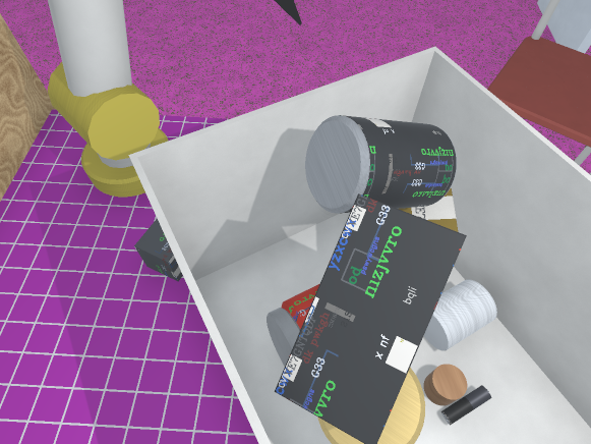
**How far apart are the can at column 378, row 163 and the battery at column 466, row 404 in real space, point to point?**
27.2cm

**Which lies at a shorter distance from the camera: the cylinder at column 460, row 314 or the can at column 378, row 163?**
The can

**distance from camera to the point at column 437, row 131?**
34.4cm

**Which is further into the scene, the point at column 221, row 295 or the battery at column 466, row 404?**
The point at column 221, row 295

**For this image, determine the depth of the point at column 293, row 81.**
201.6cm

**Estimate the distance from the camera to the point at column 414, row 43.**
220.8cm

**what is distance of the point at column 479, row 340 to the camera**
45.9cm

**The point at column 558, row 415 is how far from the camera?**
41.6cm

